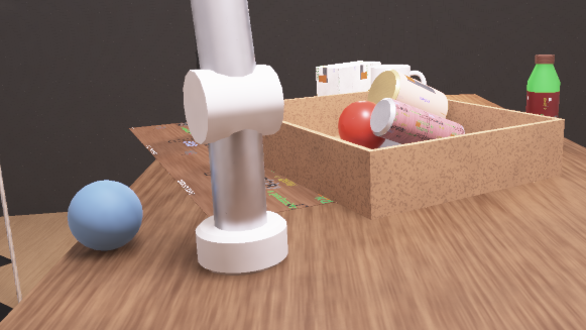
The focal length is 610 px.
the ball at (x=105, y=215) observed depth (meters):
0.575
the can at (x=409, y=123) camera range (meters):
0.792
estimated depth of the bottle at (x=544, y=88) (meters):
0.935
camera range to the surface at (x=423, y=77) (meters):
1.347
